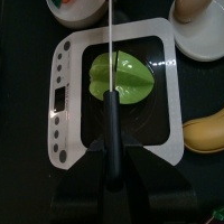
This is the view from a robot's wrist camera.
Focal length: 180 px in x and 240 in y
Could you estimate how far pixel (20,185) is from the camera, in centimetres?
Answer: 26.0 centimetres.
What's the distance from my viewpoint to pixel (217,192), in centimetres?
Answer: 22.0 centimetres.
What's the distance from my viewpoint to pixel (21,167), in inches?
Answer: 10.5 inches.
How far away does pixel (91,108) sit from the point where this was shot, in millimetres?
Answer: 250 millimetres.
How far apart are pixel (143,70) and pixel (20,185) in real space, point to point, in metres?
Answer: 0.222 metres.
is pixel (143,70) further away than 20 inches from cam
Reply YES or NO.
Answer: NO.
